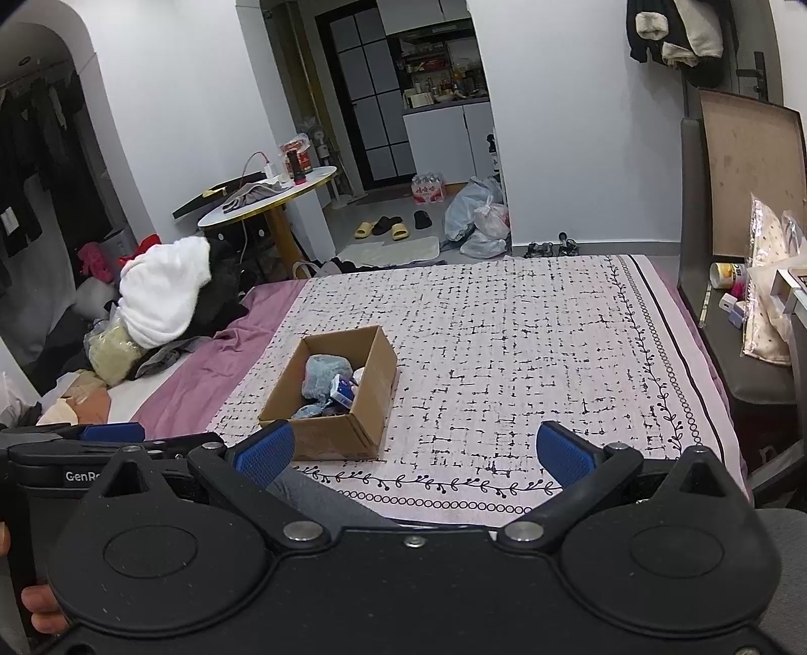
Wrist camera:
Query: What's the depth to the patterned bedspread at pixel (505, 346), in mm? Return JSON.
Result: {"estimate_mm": 650}
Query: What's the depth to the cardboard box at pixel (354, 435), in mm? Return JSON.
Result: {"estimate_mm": 466}
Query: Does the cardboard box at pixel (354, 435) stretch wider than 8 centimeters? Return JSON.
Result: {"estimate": true}
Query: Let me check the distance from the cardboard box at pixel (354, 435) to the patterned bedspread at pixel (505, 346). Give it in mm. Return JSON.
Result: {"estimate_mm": 319}
